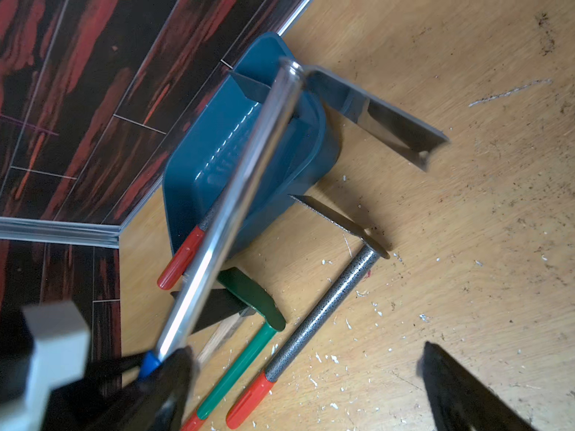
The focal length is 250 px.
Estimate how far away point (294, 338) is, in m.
0.324
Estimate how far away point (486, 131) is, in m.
0.252
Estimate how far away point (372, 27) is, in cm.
35.1
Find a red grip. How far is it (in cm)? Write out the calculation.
Position in the image: (172, 273)
Endpoints: (161, 288), (202, 230)
Size in the image = sqrt((202 - 161)^2 + (288 - 230)^2) = 71 px
True size ≈ 11.0 cm
Depth = focal length * true size / size in the image = 250 * 11.0 / 71 = 38.7 cm
